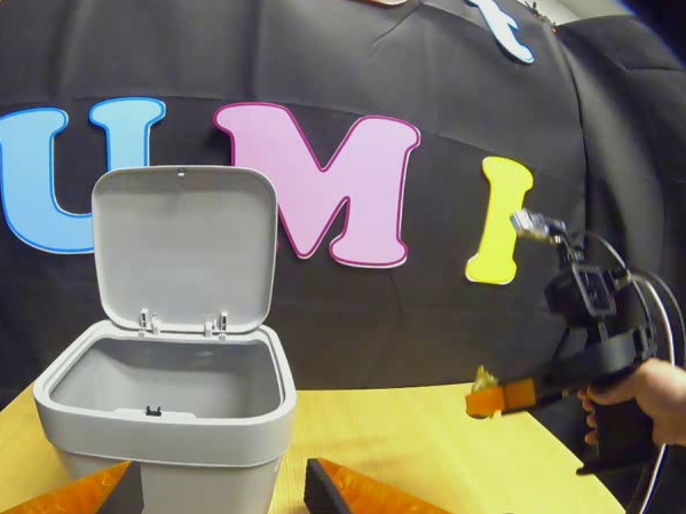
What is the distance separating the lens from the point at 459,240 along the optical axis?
0.738m

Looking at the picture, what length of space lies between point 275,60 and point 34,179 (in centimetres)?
48.7

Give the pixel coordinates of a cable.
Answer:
(649, 492)

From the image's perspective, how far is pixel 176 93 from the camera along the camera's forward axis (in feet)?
1.714

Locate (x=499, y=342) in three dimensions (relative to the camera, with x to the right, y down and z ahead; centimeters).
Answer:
(40.9, 21.8, 84.8)

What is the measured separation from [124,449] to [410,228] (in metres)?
0.626

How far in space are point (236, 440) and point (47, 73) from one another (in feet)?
2.340

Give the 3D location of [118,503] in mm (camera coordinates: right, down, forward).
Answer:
(-69, 95, 79)

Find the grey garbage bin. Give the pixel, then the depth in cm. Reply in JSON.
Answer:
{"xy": [165, 443], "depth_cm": 18.9}

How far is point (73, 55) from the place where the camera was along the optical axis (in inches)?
17.05

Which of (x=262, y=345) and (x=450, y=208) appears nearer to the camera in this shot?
(x=262, y=345)

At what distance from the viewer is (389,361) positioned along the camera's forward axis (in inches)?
30.78

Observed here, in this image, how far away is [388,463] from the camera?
54.5cm

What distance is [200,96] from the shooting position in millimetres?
538

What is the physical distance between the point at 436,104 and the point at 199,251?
56.2cm

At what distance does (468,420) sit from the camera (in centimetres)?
70.0

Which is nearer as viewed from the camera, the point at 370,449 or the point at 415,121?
the point at 370,449

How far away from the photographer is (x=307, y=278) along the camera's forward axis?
677mm

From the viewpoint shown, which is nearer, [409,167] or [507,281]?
[409,167]
